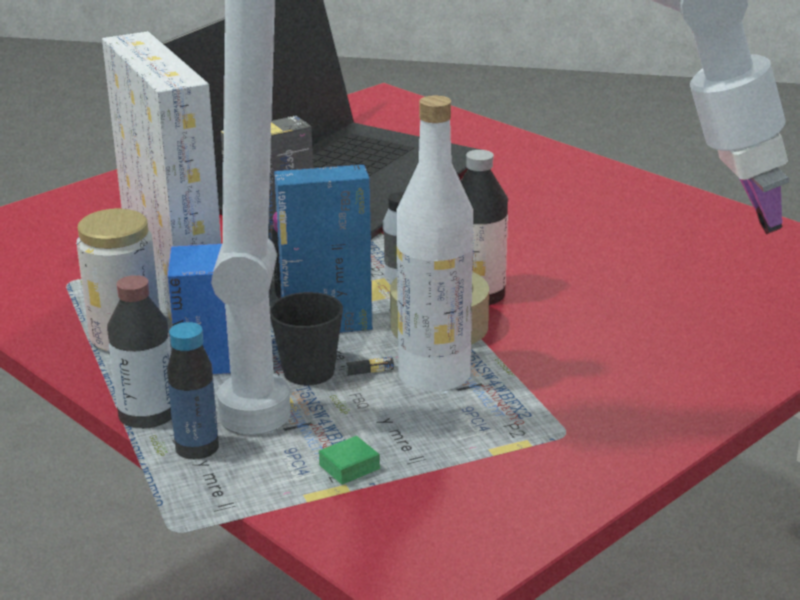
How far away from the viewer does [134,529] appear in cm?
241.1

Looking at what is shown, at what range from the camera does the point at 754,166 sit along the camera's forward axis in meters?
1.18

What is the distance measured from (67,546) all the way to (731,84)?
1.62 metres

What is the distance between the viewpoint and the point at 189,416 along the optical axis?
4.159ft

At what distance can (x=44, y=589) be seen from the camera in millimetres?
2269

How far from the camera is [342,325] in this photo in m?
1.50

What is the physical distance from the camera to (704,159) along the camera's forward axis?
3914mm

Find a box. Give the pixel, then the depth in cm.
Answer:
[327, 238], 144.8 cm

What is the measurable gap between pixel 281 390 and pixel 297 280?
172 mm

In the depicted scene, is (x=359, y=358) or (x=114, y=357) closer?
(x=114, y=357)

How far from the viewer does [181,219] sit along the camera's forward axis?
144.3 cm

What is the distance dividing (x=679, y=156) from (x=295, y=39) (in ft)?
7.27

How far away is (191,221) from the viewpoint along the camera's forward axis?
144.9cm

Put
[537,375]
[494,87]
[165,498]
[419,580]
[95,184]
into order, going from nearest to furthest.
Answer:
[419,580] < [165,498] < [537,375] < [95,184] < [494,87]

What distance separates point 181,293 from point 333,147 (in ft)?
2.08

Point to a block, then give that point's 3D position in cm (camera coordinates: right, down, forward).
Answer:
[349, 459], at (-4.7, 14.8, 125.5)

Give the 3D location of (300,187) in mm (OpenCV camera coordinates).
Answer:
(-104, -118, 1415)

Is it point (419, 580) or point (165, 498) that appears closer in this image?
point (419, 580)

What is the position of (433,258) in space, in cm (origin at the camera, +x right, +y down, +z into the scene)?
(3.3, -4.1, 132.4)
